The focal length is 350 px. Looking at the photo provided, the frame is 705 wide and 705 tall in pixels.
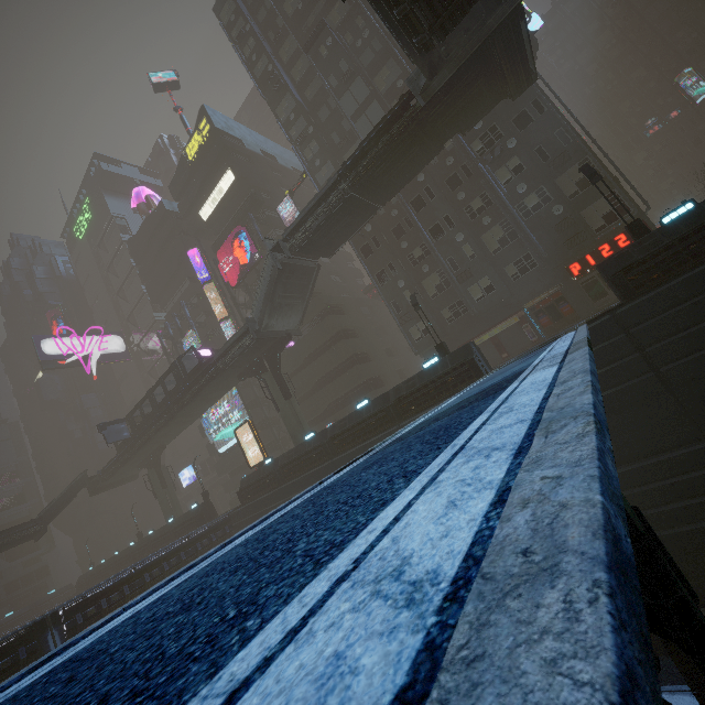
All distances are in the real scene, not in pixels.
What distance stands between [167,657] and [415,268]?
105ft

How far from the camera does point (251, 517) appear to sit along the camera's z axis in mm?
29469

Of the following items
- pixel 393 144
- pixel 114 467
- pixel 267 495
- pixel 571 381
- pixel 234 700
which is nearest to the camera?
pixel 234 700

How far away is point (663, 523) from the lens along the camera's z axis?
48.1ft

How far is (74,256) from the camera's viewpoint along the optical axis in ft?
260

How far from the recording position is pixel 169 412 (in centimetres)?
3641

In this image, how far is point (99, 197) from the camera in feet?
230

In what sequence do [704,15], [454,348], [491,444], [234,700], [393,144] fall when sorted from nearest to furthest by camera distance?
[234,700] → [491,444] → [393,144] → [454,348] → [704,15]

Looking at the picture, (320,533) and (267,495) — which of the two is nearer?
(320,533)

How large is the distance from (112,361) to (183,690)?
7923 cm

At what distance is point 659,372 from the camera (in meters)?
14.6

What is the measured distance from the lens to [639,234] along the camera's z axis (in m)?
16.2

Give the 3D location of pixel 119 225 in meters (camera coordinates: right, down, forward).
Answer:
(-45.60, -24.90, 69.00)

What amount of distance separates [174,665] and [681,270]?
785 inches

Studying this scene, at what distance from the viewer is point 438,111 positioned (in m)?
20.0

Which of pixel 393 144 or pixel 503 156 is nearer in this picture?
pixel 393 144

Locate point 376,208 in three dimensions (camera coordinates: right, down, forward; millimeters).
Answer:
(1736, -10539, 25844)

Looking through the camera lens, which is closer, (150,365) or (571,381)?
(571,381)

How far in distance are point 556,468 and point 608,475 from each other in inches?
5.5

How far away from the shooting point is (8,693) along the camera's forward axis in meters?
2.56

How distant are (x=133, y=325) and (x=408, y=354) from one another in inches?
2146

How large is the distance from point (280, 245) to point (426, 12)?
14.8 m

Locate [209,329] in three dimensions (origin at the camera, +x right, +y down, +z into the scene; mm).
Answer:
(-20083, -3179, 49625)
